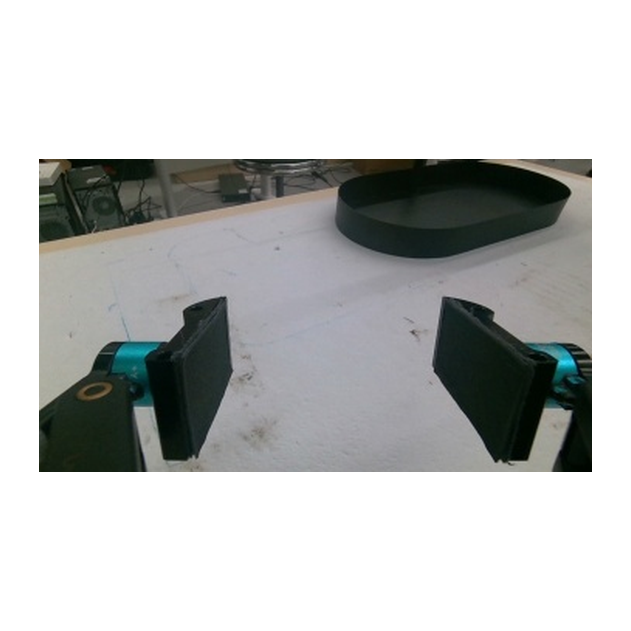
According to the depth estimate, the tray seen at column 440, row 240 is 30.9 cm from the camera.
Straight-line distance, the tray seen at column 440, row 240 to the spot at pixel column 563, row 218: 21.4 cm.
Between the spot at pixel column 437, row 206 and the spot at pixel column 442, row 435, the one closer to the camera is the spot at pixel column 442, row 435.
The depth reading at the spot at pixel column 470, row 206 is 42.9 cm.
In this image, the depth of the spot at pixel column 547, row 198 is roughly 43.2 cm.
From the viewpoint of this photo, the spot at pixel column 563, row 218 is 41.0 cm away.
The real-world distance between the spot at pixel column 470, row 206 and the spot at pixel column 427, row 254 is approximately 16.7 cm.
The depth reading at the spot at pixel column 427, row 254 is 31.6 cm.
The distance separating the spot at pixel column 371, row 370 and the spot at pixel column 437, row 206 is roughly 29.9 cm.
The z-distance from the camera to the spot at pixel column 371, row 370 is 20.8 cm.
